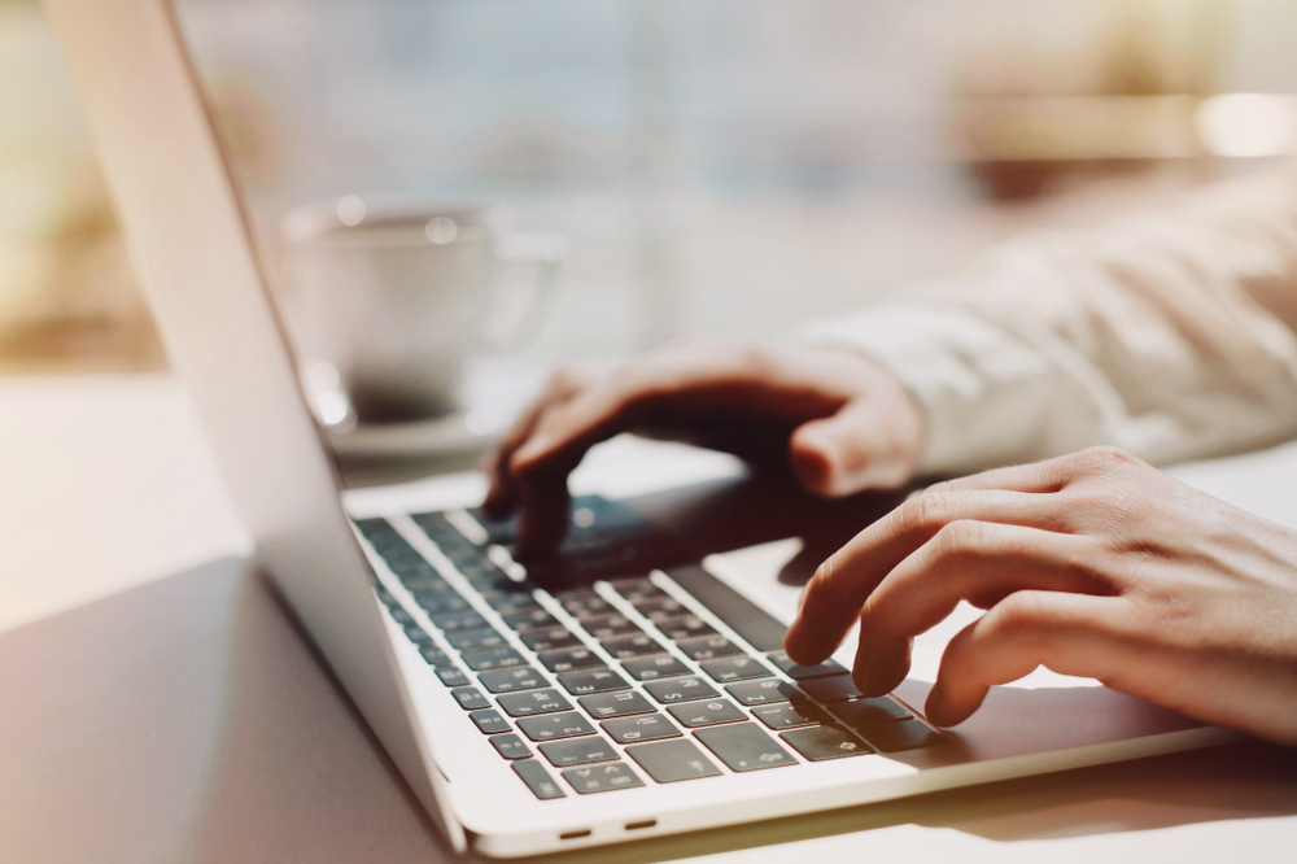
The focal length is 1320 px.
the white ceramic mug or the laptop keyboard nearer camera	The laptop keyboard
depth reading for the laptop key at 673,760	0.29 m
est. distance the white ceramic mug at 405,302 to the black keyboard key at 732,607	0.27 m
